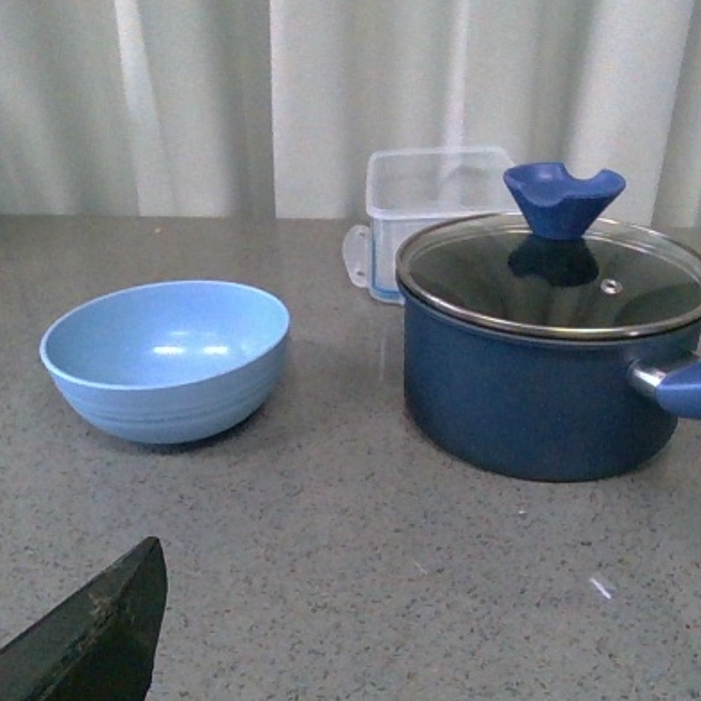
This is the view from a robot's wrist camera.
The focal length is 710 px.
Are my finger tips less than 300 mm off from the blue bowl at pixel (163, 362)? Nope.
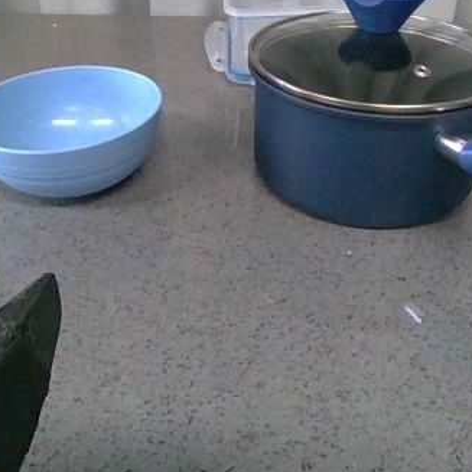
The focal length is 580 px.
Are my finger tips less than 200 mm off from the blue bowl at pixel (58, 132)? Nope.
